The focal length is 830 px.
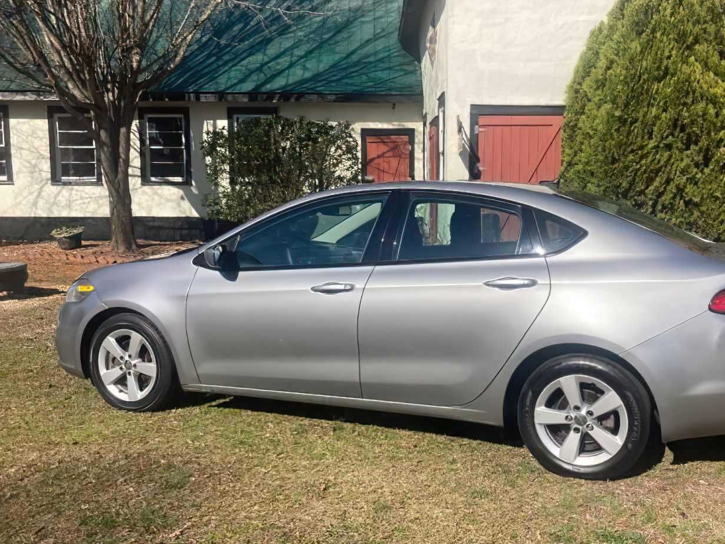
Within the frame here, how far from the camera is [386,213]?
16.0 feet

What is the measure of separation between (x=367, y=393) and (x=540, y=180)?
7.02 m

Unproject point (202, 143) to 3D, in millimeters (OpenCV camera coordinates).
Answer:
(-3183, -2559, 16837)

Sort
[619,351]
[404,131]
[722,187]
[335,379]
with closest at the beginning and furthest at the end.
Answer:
1. [619,351]
2. [335,379]
3. [722,187]
4. [404,131]

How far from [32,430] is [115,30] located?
1028 centimetres

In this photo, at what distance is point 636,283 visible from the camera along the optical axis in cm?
408

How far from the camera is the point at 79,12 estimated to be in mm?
12932

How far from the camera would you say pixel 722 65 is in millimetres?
8874

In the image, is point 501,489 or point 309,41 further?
point 309,41

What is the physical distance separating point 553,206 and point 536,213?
0.10m

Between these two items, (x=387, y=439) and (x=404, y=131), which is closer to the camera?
(x=387, y=439)

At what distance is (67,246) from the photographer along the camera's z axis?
51.9 feet

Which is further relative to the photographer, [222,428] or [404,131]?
[404,131]

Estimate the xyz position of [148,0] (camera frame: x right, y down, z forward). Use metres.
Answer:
(-3.51, -4.46, 13.94)

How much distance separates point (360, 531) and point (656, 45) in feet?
24.0

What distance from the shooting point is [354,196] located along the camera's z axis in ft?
16.5

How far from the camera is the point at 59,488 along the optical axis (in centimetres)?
424

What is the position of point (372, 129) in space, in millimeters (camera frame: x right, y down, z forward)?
(207, -2852, 16715)

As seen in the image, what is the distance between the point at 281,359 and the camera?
4.98 meters

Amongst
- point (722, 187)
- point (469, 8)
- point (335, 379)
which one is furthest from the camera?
point (469, 8)

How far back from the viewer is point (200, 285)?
17.1ft

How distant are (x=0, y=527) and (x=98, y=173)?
14.8m

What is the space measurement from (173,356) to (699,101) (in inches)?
255
